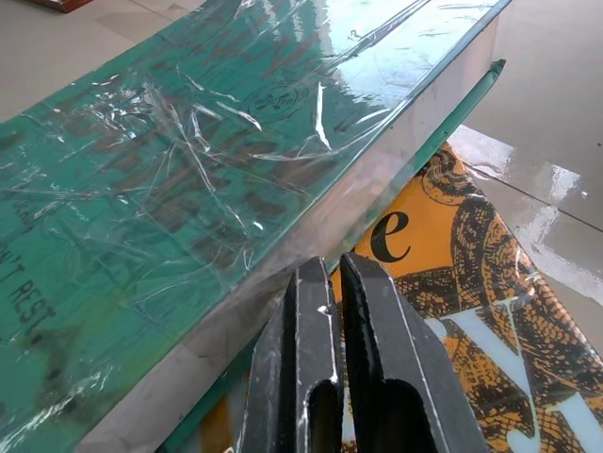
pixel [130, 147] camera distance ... 0.126 meters
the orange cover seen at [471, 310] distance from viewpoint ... 0.105 meters
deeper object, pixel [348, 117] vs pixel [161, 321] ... pixel [348, 117]
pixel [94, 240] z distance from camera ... 0.104 meters
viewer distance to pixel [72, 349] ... 0.081 meters
